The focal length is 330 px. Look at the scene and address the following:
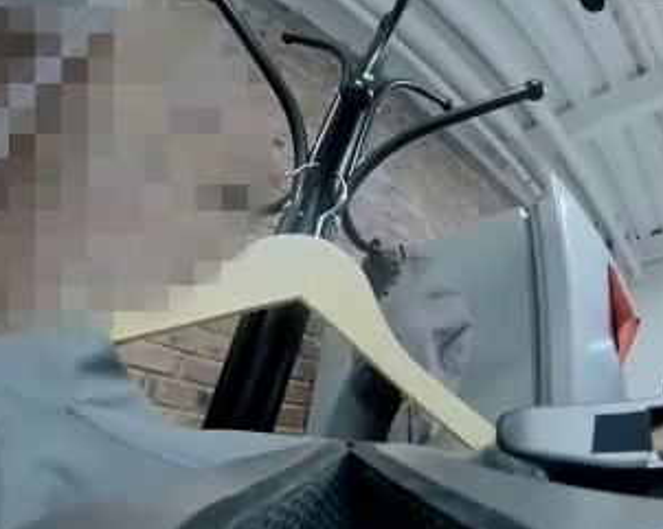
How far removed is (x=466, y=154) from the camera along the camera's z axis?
1.63 m

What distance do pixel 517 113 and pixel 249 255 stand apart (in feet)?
5.63

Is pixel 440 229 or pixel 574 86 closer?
pixel 440 229

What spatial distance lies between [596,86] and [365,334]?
2.15m

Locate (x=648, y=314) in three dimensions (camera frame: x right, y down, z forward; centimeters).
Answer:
(283.6, 42.3, 225.5)

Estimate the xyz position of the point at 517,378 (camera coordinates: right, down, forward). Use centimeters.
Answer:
(22.9, 14.0, 36.3)

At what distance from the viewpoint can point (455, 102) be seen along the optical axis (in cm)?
135.0

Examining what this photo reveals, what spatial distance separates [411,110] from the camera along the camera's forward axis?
142.2 centimetres

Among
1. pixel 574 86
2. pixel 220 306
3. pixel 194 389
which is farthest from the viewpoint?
pixel 574 86

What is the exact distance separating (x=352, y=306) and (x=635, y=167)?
271.4 centimetres

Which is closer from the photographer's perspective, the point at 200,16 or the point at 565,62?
the point at 200,16

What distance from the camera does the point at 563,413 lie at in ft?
0.47

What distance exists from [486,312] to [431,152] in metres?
1.16

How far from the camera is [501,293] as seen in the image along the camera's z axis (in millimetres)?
433

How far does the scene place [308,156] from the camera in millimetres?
332

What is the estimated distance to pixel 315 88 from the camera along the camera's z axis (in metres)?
1.09

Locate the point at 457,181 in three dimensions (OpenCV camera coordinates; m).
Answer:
(0.597, -0.402, 1.501)

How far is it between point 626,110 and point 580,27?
0.50m

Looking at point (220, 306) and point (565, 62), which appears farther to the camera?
point (565, 62)

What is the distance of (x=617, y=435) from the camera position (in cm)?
11.7

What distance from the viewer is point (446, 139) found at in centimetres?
154.8

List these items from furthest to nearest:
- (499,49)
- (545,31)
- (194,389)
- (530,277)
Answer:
(545,31) → (499,49) → (194,389) → (530,277)

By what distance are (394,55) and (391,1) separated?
0.23m
